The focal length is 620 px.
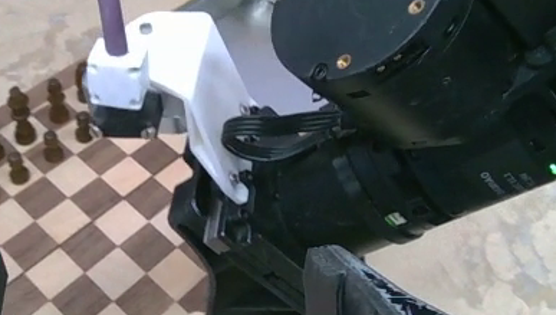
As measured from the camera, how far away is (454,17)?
15.8cm

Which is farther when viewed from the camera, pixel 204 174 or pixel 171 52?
pixel 204 174

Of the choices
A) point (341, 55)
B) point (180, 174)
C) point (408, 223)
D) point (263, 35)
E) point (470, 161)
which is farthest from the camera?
point (263, 35)

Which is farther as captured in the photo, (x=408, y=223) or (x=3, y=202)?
(x=3, y=202)

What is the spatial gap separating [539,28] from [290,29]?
0.217ft

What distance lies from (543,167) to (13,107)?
37.0 cm

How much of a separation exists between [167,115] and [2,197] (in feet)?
0.91

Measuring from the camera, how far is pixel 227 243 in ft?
0.77

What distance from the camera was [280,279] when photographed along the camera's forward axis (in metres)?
0.26

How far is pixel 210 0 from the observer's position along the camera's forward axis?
1.993 ft

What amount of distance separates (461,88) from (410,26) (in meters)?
0.03

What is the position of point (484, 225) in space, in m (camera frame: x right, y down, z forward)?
(0.168, 0.056, 0.537)

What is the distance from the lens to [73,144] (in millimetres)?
484

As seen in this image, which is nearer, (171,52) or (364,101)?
(364,101)

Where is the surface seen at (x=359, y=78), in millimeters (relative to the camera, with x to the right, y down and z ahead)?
(20, -20, 160)

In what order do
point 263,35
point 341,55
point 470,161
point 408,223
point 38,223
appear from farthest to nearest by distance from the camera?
point 263,35 → point 38,223 → point 408,223 → point 470,161 → point 341,55

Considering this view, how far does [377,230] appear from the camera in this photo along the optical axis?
0.24m

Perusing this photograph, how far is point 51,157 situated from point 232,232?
0.28m

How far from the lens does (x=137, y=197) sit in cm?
46.2

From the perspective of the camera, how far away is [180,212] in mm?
245

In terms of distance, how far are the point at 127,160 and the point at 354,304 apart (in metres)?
0.39

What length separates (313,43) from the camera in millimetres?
170

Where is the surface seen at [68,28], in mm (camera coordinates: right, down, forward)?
(-214, -131, 604)
